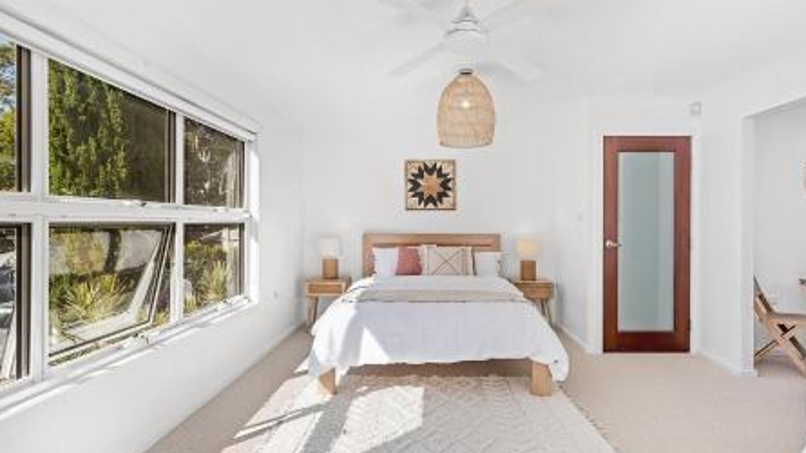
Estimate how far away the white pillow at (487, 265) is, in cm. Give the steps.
Edge pixels: (474, 264), (500, 264)
Real span ≈ 28.7 cm
Apparent span = 500 - 474 = 26 px
Focal length ≈ 490 px
Distance = focal length * real span / apparent span = 490 * 28.7 / 26 = 540.9 cm
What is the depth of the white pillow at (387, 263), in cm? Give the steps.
Edge pixels: (385, 247), (385, 276)
Real span ≈ 31.0 cm
Apparent span = 276 - 247 = 29 px
Distance = focal length * real span / apparent span = 490 * 31.0 / 29 = 523.8 cm
